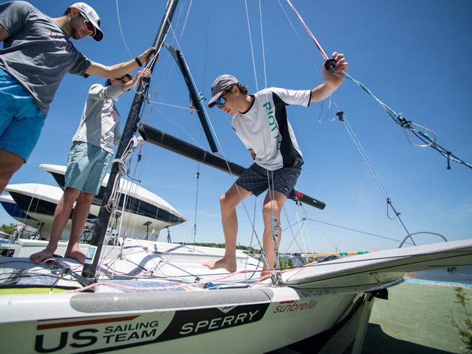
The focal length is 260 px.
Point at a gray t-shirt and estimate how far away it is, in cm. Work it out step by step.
Pixel: (35, 50)
Edges: (1, 4), (59, 83)
Apparent span = √((59 − 1)² + (83 − 4)²) = 98 px
True span ≈ 53.9 cm
Distance from the camera = focal length × true span ÷ apparent span = 260 × 53.9 ÷ 98 = 143.0 cm
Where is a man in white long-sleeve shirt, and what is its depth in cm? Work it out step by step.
Pixel: (265, 153)
Edges: (231, 272), (334, 53)
Apparent span = √((334 − 231)² + (272 − 53)²) = 242 px
True span ≈ 196.9 cm
Distance from the camera = focal length × true span ÷ apparent span = 260 × 196.9 ÷ 242 = 211.5 cm
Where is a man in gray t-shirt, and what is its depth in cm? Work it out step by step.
Pixel: (89, 161)
Edges: (39, 263), (126, 74)
Apparent span = √((126 − 39)² + (263 − 74)²) = 208 px
True span ≈ 160.9 cm
Distance from the camera = focal length × true span ÷ apparent span = 260 × 160.9 ÷ 208 = 201.1 cm
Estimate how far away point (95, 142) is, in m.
2.00
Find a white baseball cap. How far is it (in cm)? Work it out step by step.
Pixel: (91, 18)
Edges: (80, 3), (103, 37)
Apparent span = √((103 − 80)² + (37 − 3)²) = 41 px
True span ≈ 26.6 cm
Distance from the camera = focal length × true span ÷ apparent span = 260 × 26.6 ÷ 41 = 168.7 cm
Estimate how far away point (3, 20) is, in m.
1.32
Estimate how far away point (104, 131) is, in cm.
206.6
